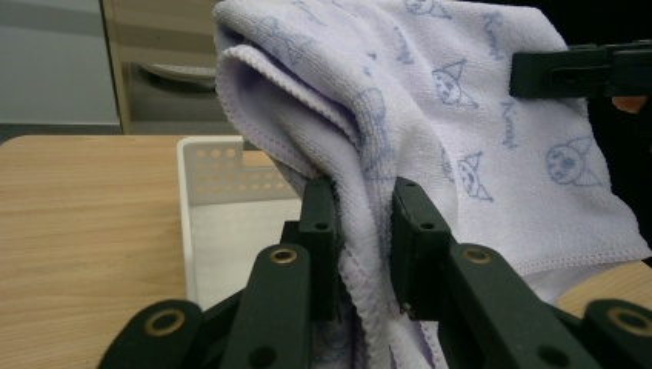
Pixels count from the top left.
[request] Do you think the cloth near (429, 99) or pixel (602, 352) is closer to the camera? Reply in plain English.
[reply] That's pixel (602, 352).
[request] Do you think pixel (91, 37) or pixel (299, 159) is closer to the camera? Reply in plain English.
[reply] That's pixel (299, 159).
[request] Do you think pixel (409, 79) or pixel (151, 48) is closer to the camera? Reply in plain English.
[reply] That's pixel (409, 79).
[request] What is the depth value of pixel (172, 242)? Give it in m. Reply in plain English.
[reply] 0.326 m from the camera.
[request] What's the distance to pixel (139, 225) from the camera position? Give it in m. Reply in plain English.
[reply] Depth: 0.332 m.
